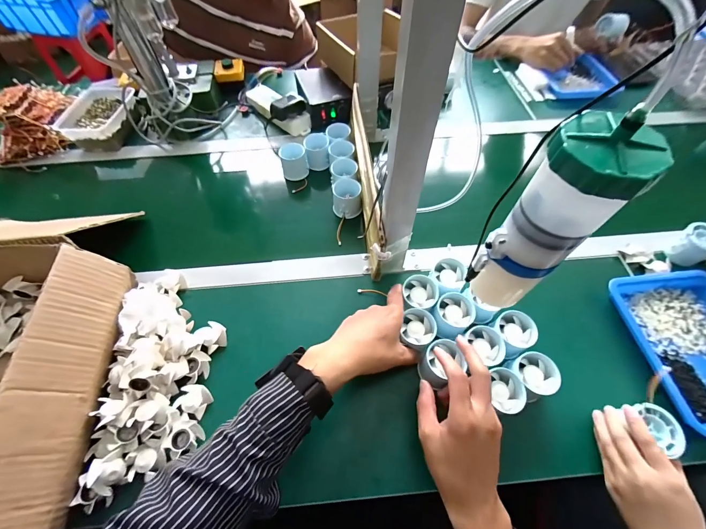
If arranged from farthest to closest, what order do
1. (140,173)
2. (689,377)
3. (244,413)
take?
(140,173) > (689,377) > (244,413)

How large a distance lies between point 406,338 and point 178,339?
313 millimetres

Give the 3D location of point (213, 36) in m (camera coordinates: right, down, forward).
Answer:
(-0.431, -0.706, 0.959)

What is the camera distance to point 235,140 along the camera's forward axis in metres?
0.755

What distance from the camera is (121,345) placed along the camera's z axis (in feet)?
1.332

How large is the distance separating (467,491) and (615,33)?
1.174 m

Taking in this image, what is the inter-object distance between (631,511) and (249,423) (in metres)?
0.411

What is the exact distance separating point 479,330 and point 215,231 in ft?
2.693

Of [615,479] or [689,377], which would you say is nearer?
[615,479]

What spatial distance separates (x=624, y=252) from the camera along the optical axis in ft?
1.763

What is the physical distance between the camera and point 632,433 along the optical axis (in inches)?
13.77

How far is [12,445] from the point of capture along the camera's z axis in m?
0.310

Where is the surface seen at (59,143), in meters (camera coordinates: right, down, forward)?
(-0.673, -0.277, 0.710)

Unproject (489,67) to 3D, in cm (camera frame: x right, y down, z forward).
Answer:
(40.6, -58.8, 92.5)

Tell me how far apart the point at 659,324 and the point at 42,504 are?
81.3cm

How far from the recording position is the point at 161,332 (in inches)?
17.37

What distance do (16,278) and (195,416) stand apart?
0.343 metres

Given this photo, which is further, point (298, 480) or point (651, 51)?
point (651, 51)

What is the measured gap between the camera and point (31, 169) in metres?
0.692

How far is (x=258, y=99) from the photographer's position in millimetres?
789

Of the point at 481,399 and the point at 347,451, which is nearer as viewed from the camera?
the point at 481,399

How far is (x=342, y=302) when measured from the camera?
1.771 feet

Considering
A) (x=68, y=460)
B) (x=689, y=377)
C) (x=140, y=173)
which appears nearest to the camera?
(x=68, y=460)
